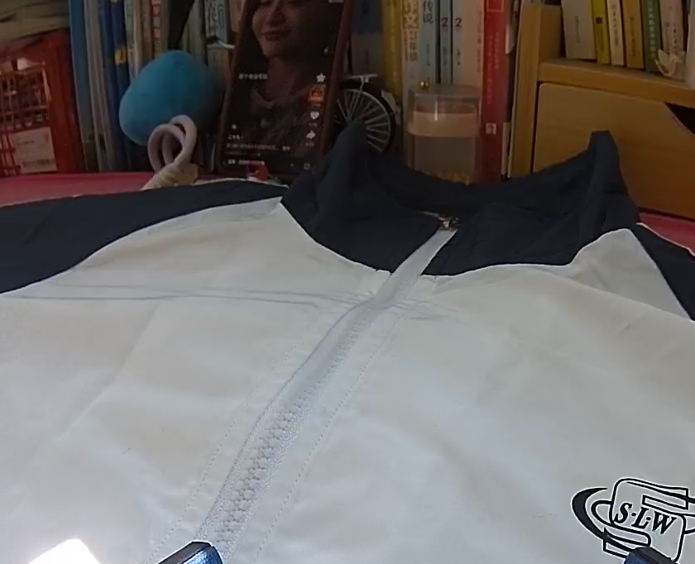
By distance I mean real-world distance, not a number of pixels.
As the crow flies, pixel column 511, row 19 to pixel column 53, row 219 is 0.298 meters.
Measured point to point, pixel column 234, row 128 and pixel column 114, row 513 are 0.315 meters apart.
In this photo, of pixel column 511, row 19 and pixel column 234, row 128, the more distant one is pixel column 234, row 128.
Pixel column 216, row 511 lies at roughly 0.157 meters from the camera.
